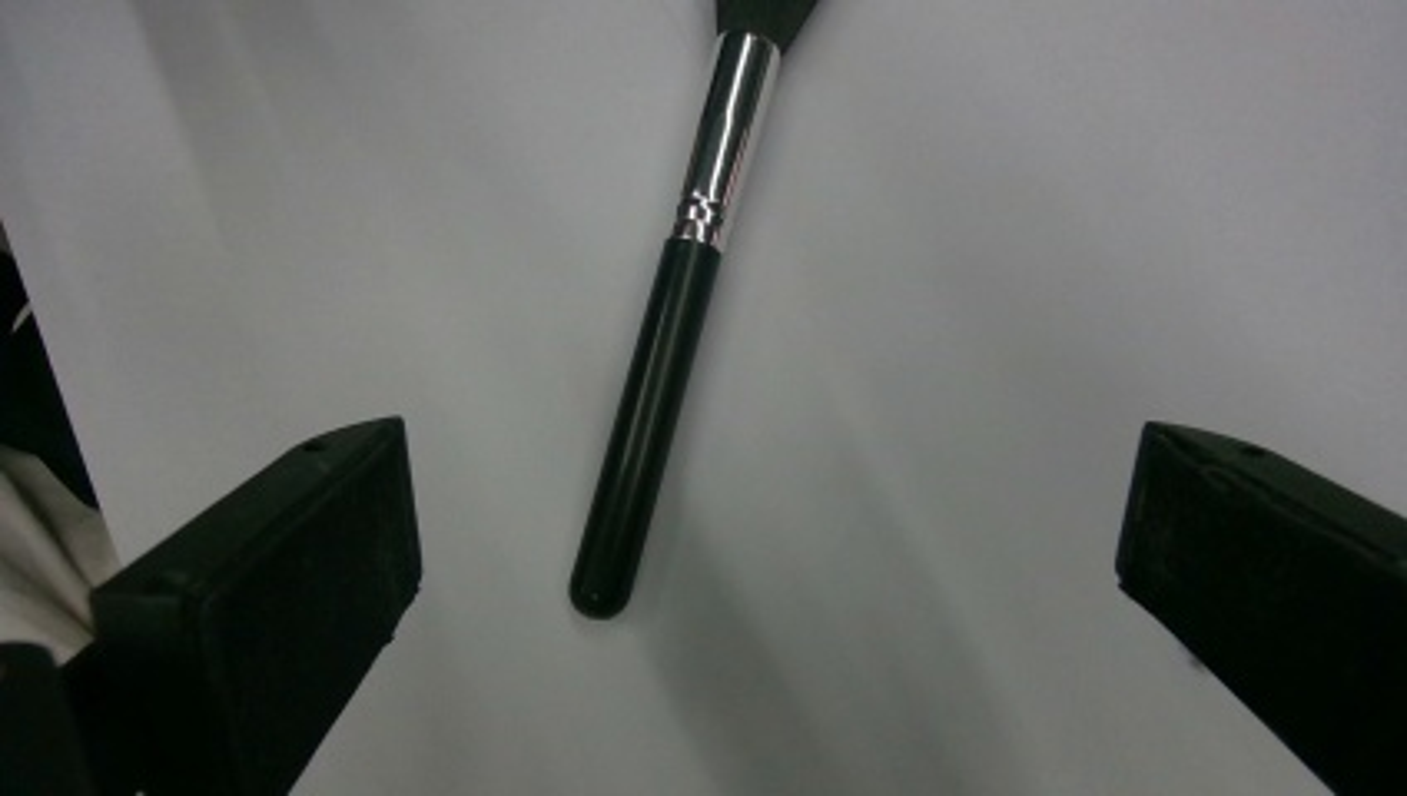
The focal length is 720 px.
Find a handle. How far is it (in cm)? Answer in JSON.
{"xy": [638, 456], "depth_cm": 13.6}
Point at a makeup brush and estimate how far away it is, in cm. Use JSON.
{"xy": [608, 538], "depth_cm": 13.3}
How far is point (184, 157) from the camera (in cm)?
16.6
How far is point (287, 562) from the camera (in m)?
0.064
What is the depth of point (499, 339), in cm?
15.2
